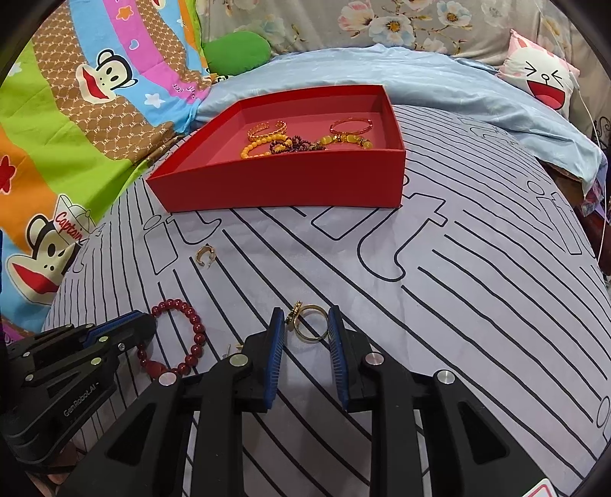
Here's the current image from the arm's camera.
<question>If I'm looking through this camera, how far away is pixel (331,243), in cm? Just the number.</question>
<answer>16.4</answer>
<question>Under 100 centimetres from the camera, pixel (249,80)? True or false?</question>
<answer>True.</answer>
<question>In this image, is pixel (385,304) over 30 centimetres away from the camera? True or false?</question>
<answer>False.</answer>
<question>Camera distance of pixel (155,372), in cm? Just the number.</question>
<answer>12.1</answer>
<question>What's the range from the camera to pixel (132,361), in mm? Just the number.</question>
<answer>130</answer>
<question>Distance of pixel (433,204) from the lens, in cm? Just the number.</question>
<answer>16.9</answer>
